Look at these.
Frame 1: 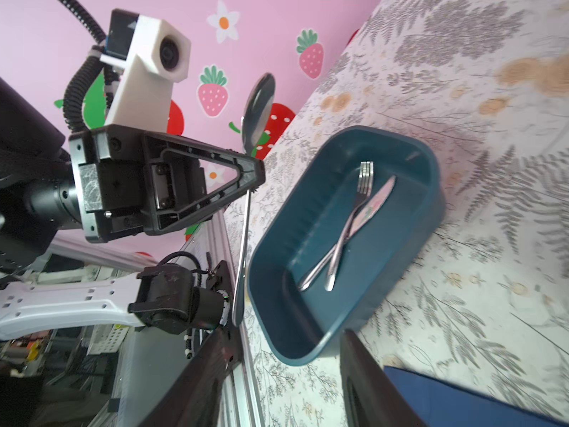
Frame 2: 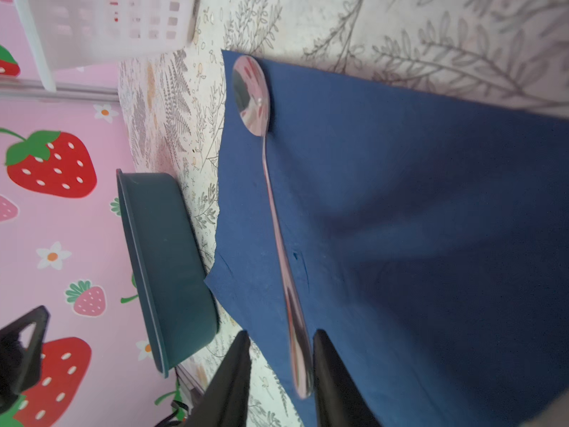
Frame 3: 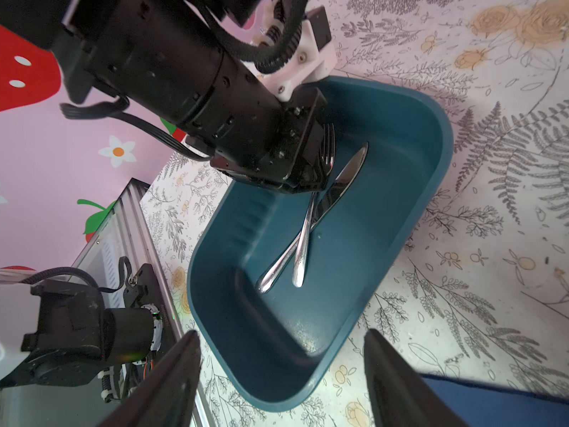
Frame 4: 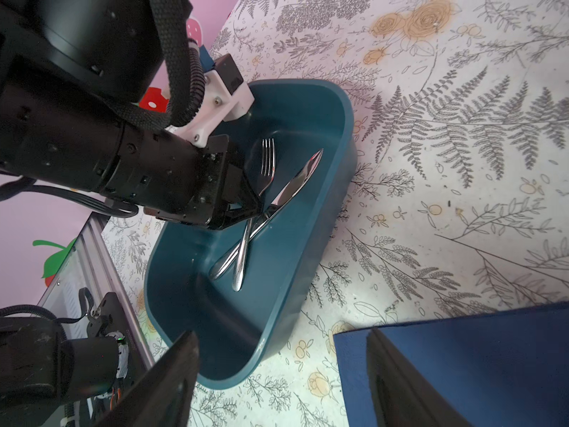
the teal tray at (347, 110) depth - 18 centimeters
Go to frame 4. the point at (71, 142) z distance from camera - 12 centimeters
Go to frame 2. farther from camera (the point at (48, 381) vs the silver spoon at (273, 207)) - the point at (48, 381)
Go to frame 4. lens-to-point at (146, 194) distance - 16 centimeters
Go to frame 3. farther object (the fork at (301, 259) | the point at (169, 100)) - the fork at (301, 259)
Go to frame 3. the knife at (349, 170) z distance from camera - 25 centimeters
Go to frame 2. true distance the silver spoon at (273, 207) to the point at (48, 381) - 72 centimeters
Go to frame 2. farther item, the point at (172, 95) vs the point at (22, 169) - the point at (22, 169)
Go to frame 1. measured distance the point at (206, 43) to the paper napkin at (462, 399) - 61 centimeters
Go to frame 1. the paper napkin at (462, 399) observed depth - 18 centimeters
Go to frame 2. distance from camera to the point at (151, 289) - 25 centimeters
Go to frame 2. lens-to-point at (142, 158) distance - 52 centimeters
